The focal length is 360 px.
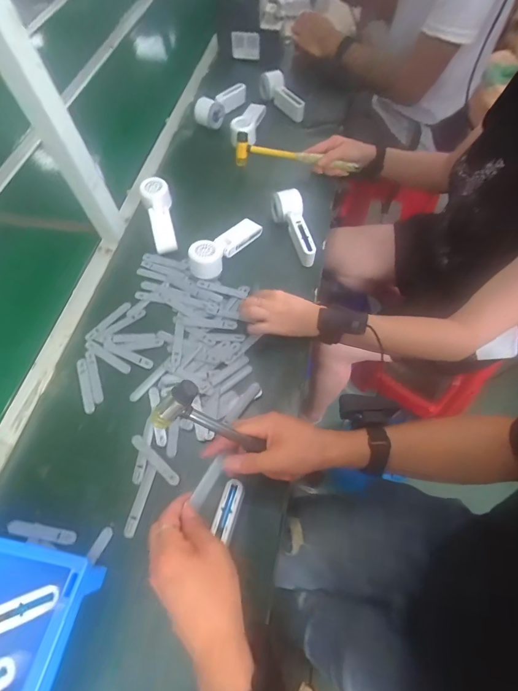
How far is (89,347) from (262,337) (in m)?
0.291

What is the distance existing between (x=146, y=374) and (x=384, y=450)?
0.370m

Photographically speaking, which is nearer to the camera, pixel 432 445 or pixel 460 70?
pixel 432 445

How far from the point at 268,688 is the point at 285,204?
67.2 cm

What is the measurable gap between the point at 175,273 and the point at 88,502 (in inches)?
15.77

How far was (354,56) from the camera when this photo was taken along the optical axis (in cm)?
82.3

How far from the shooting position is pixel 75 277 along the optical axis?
998 millimetres

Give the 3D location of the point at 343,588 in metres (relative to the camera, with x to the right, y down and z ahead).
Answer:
(0.128, 0.369, 0.541)

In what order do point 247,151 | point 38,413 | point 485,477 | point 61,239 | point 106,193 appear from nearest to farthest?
point 485,477, point 38,413, point 106,193, point 247,151, point 61,239

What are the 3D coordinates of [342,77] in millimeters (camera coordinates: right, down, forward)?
(209, -671, 889)

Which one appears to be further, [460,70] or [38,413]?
[460,70]

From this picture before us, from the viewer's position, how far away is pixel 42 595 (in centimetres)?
38.1

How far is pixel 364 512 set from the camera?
22.62 inches

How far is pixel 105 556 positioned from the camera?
0.470m

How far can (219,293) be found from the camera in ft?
2.076

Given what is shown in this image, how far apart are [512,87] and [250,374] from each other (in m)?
0.636

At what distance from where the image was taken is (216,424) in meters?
0.389

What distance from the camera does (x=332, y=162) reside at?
757mm

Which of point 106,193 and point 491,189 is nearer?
point 491,189

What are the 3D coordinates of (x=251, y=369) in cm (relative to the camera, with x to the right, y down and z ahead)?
(-1.2, 3.9, 56.9)

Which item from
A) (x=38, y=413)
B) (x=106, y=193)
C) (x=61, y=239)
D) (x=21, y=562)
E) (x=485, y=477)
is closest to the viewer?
(x=21, y=562)

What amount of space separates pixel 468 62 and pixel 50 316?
1228 mm

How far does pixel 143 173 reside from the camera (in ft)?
4.439
